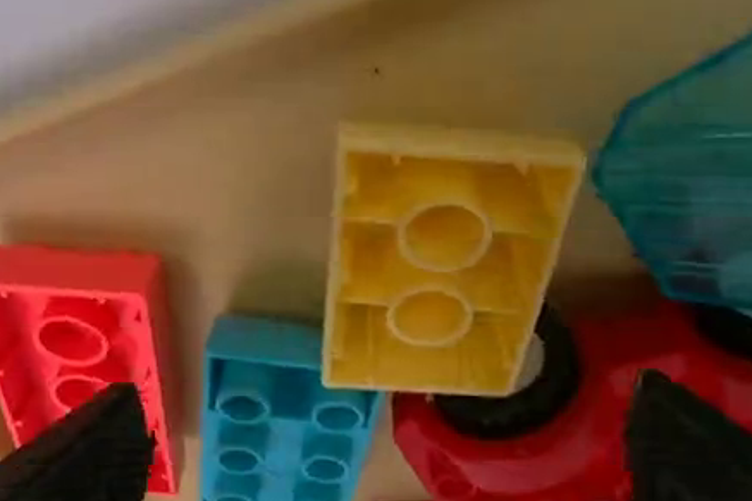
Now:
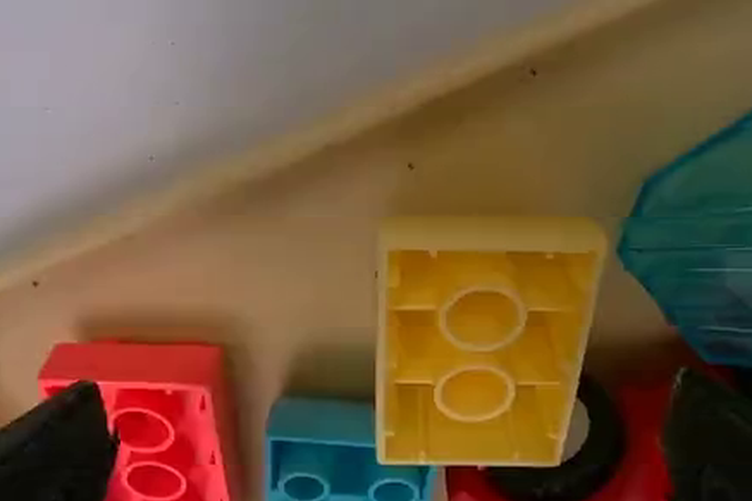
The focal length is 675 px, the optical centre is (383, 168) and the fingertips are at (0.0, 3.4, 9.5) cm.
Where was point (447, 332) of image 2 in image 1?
[405, 249]
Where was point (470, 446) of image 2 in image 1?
[421, 372]
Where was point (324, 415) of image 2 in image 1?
[269, 336]
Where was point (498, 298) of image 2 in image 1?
[462, 215]
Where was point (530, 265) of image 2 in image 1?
[499, 184]
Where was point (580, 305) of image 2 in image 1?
[549, 229]
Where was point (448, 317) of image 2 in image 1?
[407, 233]
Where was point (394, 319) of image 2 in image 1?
[350, 231]
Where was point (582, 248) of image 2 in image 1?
[558, 163]
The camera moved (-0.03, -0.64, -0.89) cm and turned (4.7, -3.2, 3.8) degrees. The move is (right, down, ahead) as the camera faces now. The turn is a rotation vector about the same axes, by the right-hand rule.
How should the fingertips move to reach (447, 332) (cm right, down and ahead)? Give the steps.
In image 1: (405, 249)
Lens distortion: small
Corrected for the turn = (405, 249) rotated by (-4.7, 3.2, -3.8) degrees = (451, 303)
Parallax in y = 303 - 332 = -29 px
Pixels from centre = 303 - 168 = 135 px
Depth = (focal length * move down - pixels from centre * move ahead) / parallax = (675 * (-0.64) - 135 * (-0.89)) / (-29) = (-432 - (-120.15)) / (-29) = -311.85 / (-29) = 10.8 cm
Right of the camera = (x - centre x) * depth / focal length = (447 - 383) * 10.8 / 675 = 1.0 cm
Down from the camera = (y - centre y) * depth / focal length = (332 - 168) * 10.8 / 675 = 2.6 cm
From the fingertips = (right, down, depth) - fingertips = (1.0, 2.6, 10.8) - (0.0, 3.4, 9.5) = (1.0, -0.8, 1.3) cm
Would closing now pinch that exact spot? no
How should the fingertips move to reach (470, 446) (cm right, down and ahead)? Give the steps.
In image 1: (421, 372)
Lens distortion: small, but the shift is too small to rely on once the turn is undone
Depth by eye: about 11.6 cm
Right of the camera = (x - centre x) * depth / focal length = (470 - 383) * 11.6 / 675 = 1.5 cm
Down from the camera = (y - centre y) * depth / focal length = (446 - 168) * 11.6 / 675 = 4.8 cm
From the fingertips = (right, down, depth) - fingertips = (1.5, 4.8, 11.6) - (0.0, 3.4, 9.5) = (1.5, 1.4, 2.1) cm
Would closing now pinch that exact spot? no
